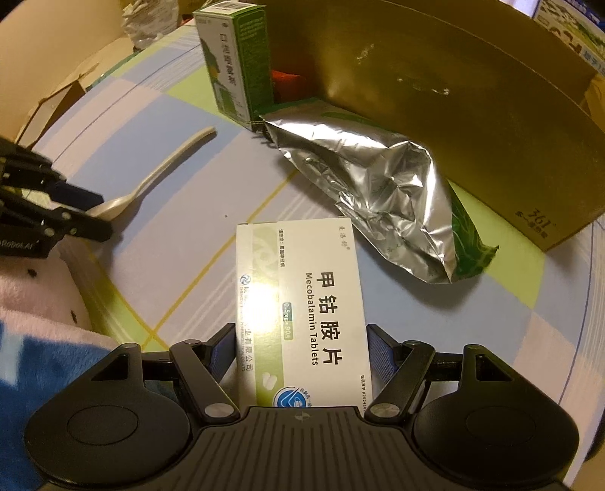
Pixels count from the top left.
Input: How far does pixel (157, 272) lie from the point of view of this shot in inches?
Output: 7.2 inches.
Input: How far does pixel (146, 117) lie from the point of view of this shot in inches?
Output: 9.8 inches.
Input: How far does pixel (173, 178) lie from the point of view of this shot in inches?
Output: 8.4 inches.
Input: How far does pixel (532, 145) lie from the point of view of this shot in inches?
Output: 4.9 inches.
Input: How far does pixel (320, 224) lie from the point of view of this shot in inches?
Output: 5.8 inches.
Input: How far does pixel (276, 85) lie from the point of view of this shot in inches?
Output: 8.0 inches.
